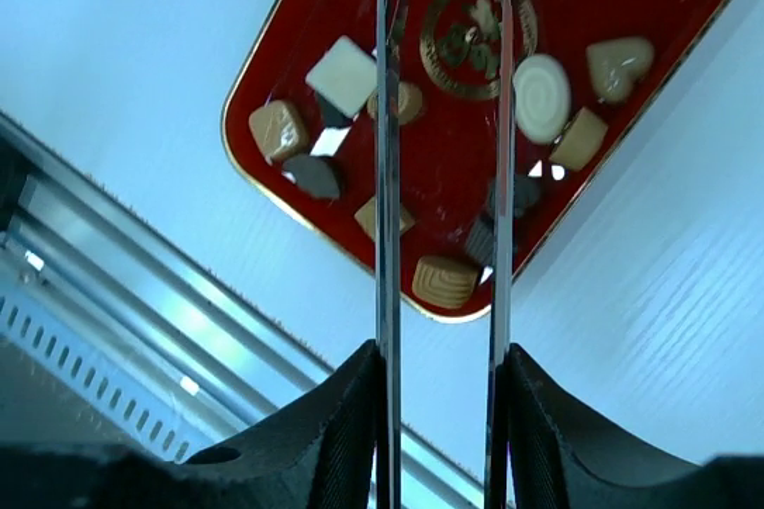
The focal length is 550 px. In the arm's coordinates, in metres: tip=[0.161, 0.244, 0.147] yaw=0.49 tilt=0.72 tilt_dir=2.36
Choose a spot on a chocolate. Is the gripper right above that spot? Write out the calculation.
Chocolate: at (542, 97)
Going straight down, the gripper lands at: (505, 280)
Offset right in the picture ≈ 0.013 m
Offset up in the picture ≈ 0.082 m
Picture right, in the arm's axes = (cos(yaw), sin(yaw)) = (cos(0.49), sin(0.49)) = (0.882, 0.471)
Picture up, in the arm's axes = (-sin(yaw), cos(yaw)) = (-0.471, 0.882)
Move = offset right × picture right + offset up × picture up = 0.013 × (0.882, 0.471) + 0.082 × (-0.471, 0.882) = (-0.027, 0.078) m
Goal = tip + move = (0.161, 0.244) + (-0.027, 0.078) = (0.134, 0.322) m
Distance to move = √((-0.027)² + 0.078²) = 0.083 m
Lined up (within 0.02 m)? 0.083 ≥ 0.02, so no
